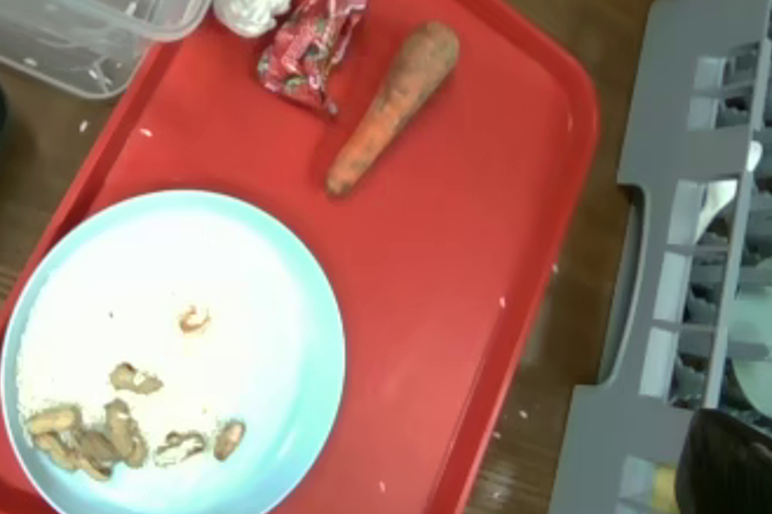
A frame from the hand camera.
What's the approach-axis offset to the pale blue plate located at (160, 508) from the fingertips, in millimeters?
Close to 211 millimeters.
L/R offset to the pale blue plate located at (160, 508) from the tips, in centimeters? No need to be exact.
Looks like 8 centimeters to the left.
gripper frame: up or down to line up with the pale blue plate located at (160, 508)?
Move the gripper down.
